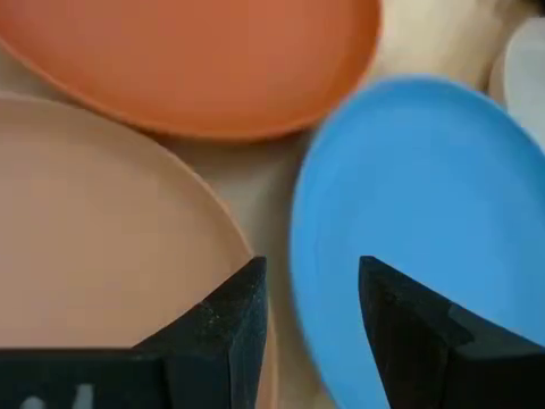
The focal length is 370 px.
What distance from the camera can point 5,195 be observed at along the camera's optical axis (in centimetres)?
14.0

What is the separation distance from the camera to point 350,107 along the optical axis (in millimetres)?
194

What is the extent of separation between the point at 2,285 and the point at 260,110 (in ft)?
0.416

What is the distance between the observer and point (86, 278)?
0.143m

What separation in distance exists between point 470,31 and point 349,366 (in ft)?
0.867

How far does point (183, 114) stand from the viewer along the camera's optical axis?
16.7cm

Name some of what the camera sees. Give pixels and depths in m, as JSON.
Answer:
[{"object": "blue plate", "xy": [444, 216], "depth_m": 0.218}, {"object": "tan plate", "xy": [69, 227], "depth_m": 0.145}]

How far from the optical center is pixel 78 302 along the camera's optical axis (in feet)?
0.458

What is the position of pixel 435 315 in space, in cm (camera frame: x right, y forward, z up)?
(3.1, 6.8, -2.1)

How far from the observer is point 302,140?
0.196m

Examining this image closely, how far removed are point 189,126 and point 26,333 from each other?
3.96 inches

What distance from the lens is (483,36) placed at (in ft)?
0.930

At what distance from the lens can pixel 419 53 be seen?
25.0 cm

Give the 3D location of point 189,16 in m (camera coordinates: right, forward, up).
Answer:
(-0.041, 0.184, 0.093)

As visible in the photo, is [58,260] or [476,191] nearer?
[58,260]

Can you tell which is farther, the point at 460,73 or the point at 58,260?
the point at 460,73

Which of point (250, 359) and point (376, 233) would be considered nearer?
point (250, 359)

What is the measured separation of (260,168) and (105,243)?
0.254ft
